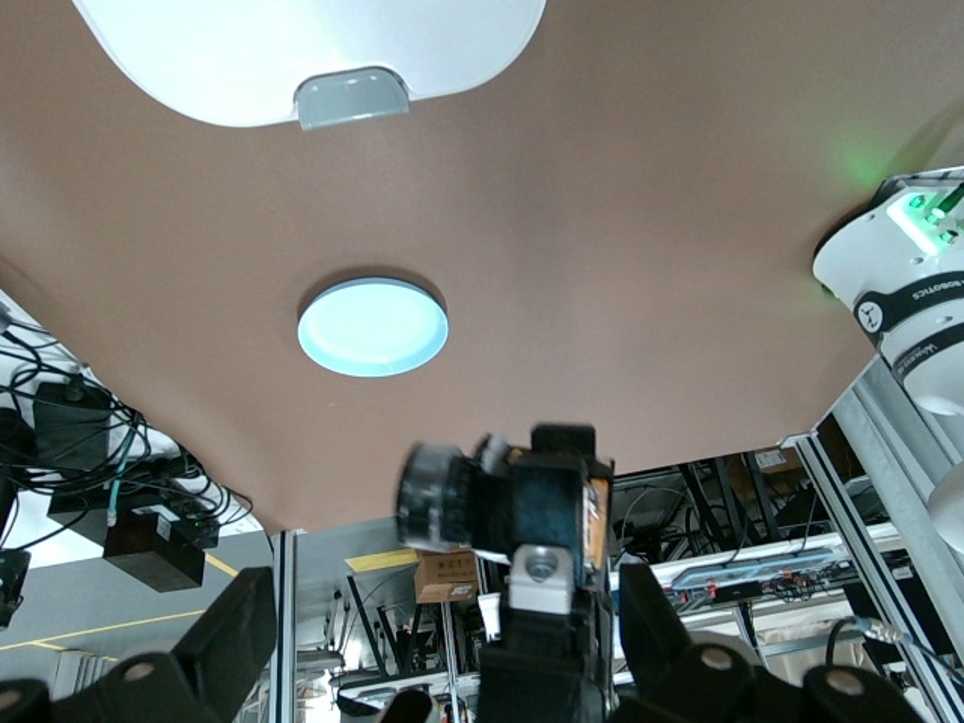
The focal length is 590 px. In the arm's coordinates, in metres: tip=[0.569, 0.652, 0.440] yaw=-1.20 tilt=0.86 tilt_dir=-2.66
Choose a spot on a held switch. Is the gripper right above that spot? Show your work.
Held switch: at (445, 484)
Going straight down, the gripper lands at: (396, 61)
Gap right in the picture ≈ 0.000 m
Gap up in the picture ≈ -0.145 m
Picture right, in the arm's axes = (cos(yaw), sin(yaw)) = (cos(-1.20), sin(-1.20)) = (0.362, -0.932)
Picture up, in the arm's axes = (-sin(yaw), cos(yaw)) = (0.932, 0.362)
Move = gap right × picture right + gap up × picture up = 0.000 × (0.362, -0.932) + (-0.145) × (0.932, 0.362) = (-0.135, -0.052) m
Goal = tip + move = (0.569, 0.652) + (-0.135, -0.052) = (0.434, 0.600) m
Length of the move = √((-0.135)² + (-0.052)²) = 0.145 m
Lined up (within 0.02 m)? 0.145 ≥ 0.02, so no
